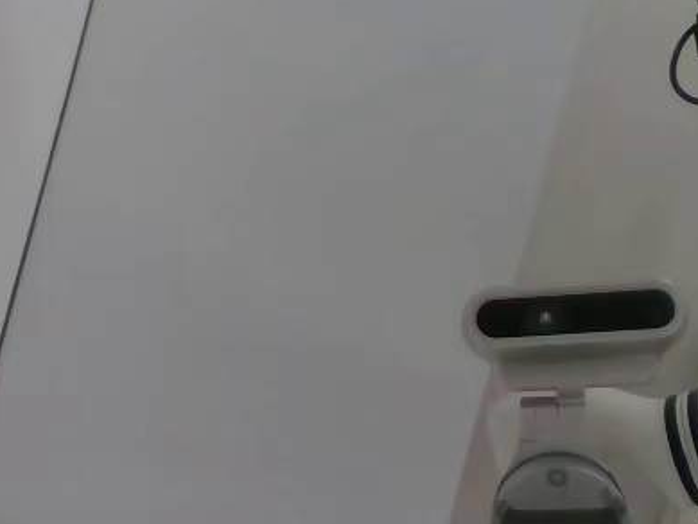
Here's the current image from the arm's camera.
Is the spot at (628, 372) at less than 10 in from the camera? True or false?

false

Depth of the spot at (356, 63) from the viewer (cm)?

Around 87.6 cm.

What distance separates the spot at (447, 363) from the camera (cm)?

I'd say 86.4 cm.

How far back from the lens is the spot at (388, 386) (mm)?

864 mm.

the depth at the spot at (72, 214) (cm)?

Looks like 88.2 cm.

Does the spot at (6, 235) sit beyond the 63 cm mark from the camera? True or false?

true

